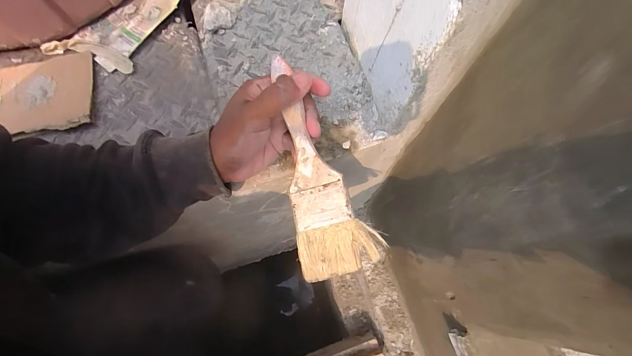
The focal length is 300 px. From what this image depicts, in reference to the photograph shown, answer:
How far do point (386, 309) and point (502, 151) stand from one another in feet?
1.31

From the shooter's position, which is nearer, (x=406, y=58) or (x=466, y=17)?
(x=466, y=17)

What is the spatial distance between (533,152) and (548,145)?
14 millimetres

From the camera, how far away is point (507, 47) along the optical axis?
0.688 ft

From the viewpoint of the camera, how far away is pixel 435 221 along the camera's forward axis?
0.37 m

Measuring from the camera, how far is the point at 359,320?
613 millimetres

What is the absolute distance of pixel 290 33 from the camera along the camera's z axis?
376mm

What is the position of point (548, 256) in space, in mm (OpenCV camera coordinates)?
(172, 58, 221)

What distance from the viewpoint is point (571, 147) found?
0.19 metres

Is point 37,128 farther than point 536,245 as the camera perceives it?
Yes

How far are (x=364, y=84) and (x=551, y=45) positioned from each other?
18.4 centimetres

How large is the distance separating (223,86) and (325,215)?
0.22m

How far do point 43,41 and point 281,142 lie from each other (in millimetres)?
330

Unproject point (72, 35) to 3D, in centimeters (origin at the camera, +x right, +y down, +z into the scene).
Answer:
(-30.4, -17.7, 36.9)

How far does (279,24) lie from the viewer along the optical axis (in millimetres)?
382

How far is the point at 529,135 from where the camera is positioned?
21.5 centimetres

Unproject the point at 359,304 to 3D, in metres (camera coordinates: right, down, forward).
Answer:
(0.090, 0.262, 0.617)

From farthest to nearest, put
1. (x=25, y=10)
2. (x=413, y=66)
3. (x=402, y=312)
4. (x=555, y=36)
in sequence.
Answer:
(x=402, y=312) > (x=25, y=10) > (x=413, y=66) > (x=555, y=36)

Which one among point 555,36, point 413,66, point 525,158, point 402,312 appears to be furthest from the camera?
point 402,312

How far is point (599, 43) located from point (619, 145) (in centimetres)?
5.5

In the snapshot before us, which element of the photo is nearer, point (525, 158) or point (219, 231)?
point (525, 158)

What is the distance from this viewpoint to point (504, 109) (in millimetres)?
231

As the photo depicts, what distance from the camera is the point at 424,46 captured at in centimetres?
22.3
